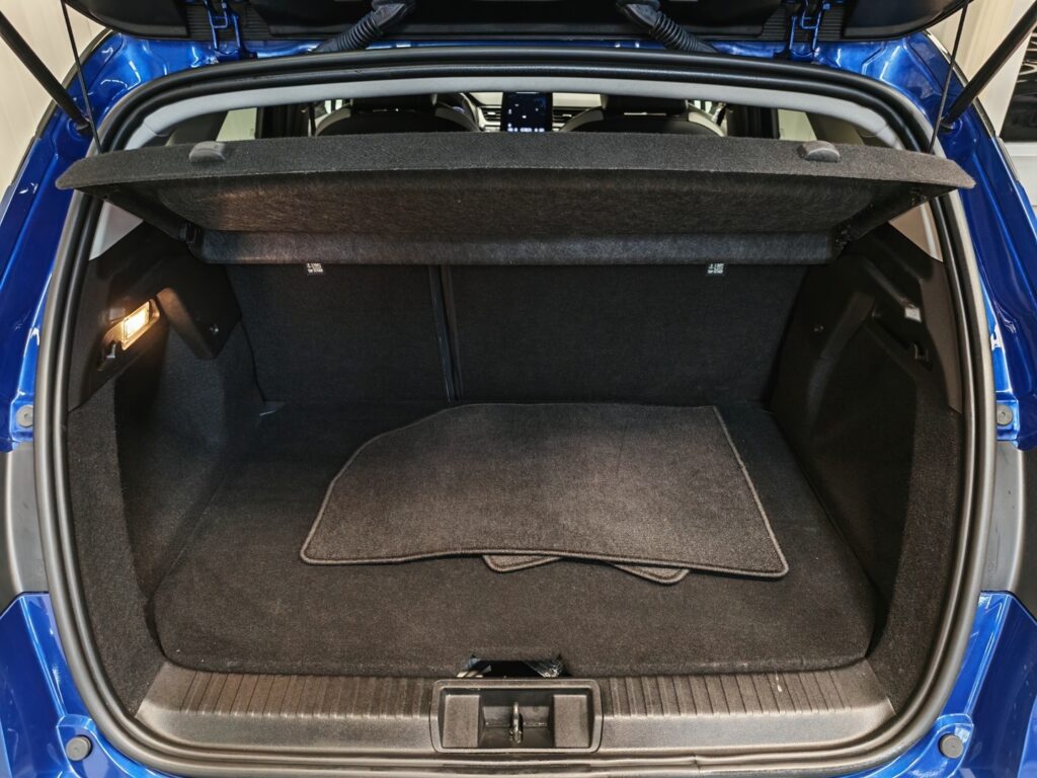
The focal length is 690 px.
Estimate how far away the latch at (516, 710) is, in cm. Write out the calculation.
Endpoints: (432, 715), (601, 716)
True size ≈ 20.3 cm
Size in pixels = √((601 − 432)² + (716 − 715)²) = 169 px
Depth = focal length × true size ÷ size in pixels = 690 × 20.3 ÷ 169 = 82.9 cm
